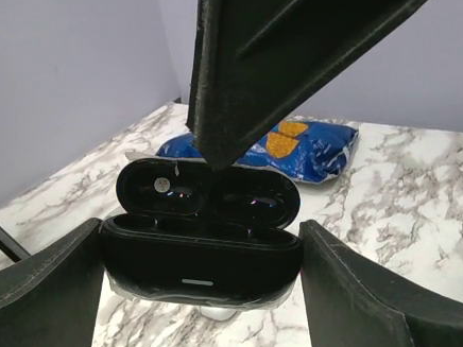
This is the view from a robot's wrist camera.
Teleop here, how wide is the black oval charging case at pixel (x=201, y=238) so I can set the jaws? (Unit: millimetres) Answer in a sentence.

Width-wise, the black oval charging case at pixel (x=201, y=238) comes in at 45 millimeters.

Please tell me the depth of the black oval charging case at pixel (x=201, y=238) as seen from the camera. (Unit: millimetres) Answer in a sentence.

The z-distance from the camera to the black oval charging case at pixel (x=201, y=238) is 129 millimeters.

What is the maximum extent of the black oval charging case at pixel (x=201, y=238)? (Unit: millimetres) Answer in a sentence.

Judging from the image, the black oval charging case at pixel (x=201, y=238) is about 64 millimeters long.

